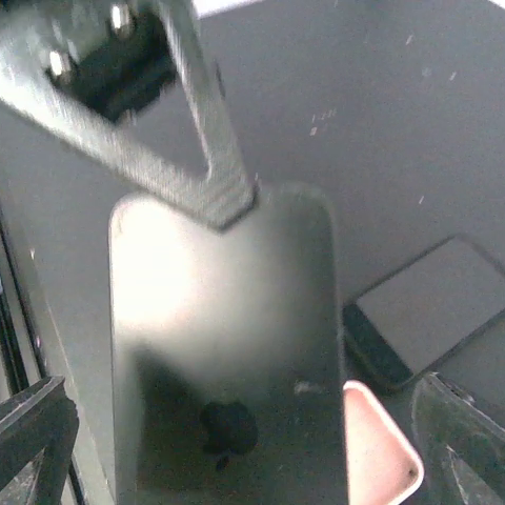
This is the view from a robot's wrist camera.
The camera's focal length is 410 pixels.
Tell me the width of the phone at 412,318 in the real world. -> ~7.2 cm
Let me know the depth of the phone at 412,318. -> ~31.6 cm
